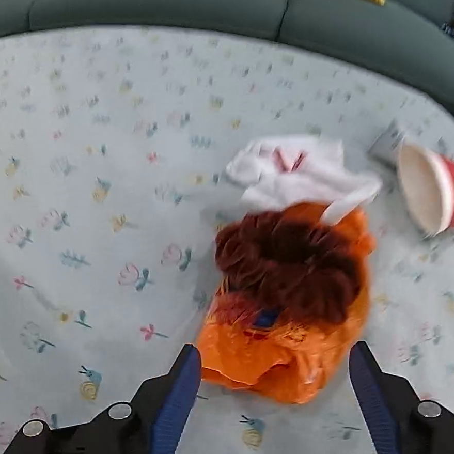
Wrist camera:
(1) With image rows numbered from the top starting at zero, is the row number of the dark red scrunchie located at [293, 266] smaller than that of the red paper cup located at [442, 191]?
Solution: no
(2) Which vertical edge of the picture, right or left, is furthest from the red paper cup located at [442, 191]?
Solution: left
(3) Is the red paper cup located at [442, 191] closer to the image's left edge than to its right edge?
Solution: no
